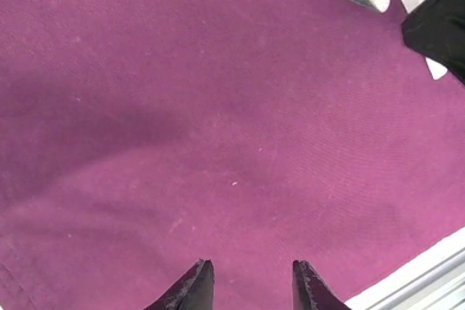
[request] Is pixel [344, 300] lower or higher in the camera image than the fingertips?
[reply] lower
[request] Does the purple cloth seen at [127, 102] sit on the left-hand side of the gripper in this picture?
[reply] yes
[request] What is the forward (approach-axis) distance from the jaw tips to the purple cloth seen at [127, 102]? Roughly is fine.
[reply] 6 centimetres
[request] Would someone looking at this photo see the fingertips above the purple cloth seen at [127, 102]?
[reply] no
